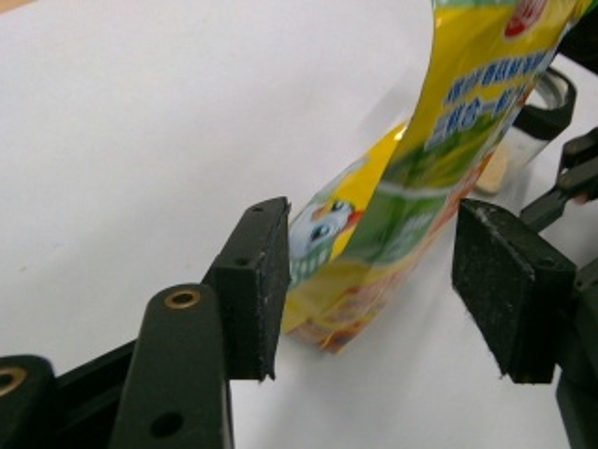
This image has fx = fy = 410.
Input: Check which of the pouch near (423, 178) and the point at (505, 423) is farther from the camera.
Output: the point at (505, 423)
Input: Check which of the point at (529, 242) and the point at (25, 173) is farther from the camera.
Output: the point at (25, 173)
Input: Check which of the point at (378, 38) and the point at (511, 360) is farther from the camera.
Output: the point at (378, 38)
